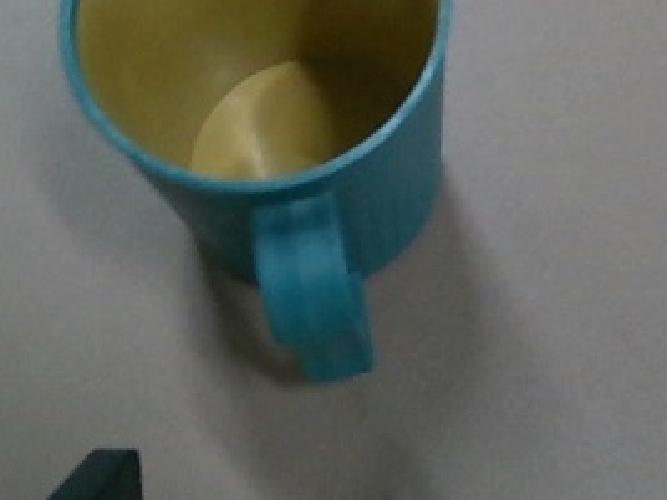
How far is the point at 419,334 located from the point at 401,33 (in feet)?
0.28

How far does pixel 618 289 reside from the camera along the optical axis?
0.27 meters

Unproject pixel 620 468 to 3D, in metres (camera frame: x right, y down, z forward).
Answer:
(0.078, 0.059, 0.258)

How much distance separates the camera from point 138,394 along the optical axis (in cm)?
27.9

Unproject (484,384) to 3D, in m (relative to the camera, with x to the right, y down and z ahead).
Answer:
(0.042, 0.037, 0.269)

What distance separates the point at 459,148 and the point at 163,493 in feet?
0.41

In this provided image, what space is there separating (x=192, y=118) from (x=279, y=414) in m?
0.09

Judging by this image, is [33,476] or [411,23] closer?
[411,23]

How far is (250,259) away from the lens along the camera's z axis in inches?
9.77

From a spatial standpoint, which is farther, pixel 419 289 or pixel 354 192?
pixel 419 289

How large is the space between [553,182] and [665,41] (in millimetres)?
62

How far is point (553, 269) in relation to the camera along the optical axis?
0.906ft

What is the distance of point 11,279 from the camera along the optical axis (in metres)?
0.29

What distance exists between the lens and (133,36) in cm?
23.9

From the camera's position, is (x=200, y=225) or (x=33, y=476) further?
(x=33, y=476)

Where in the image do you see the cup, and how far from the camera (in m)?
[272,73], 0.300 m

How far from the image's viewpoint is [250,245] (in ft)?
0.76

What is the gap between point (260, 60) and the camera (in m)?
0.30
